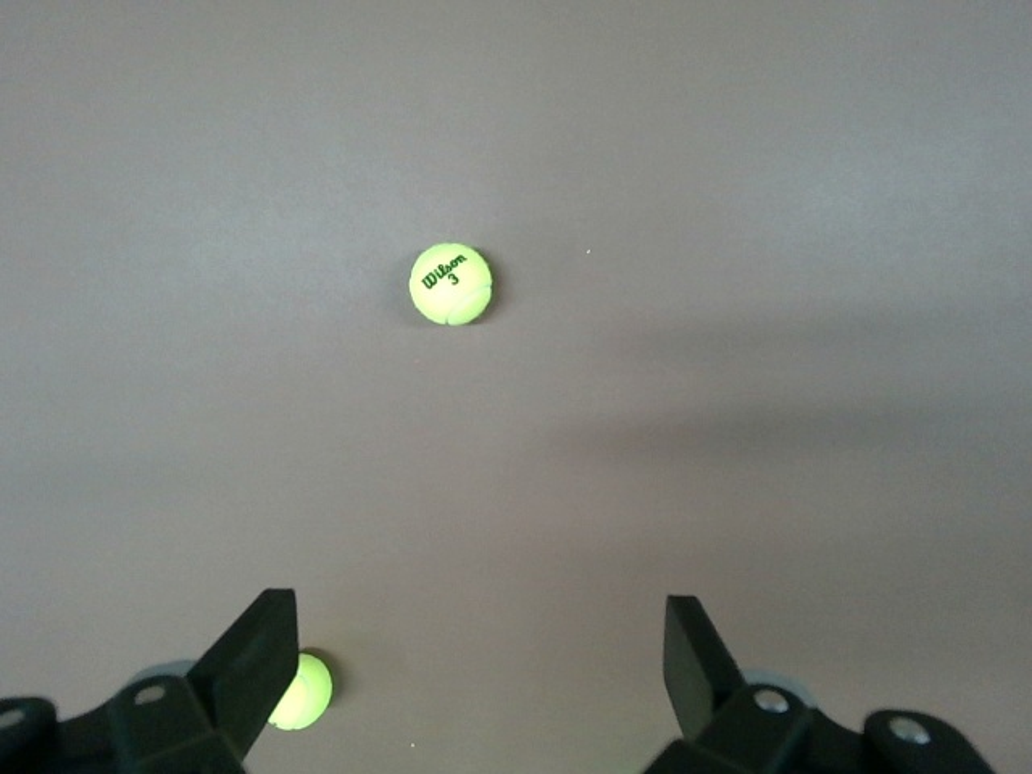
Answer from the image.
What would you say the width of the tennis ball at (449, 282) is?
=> The tennis ball at (449, 282): about 2.6 inches.
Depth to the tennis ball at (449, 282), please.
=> I'd estimate 19.7 inches.
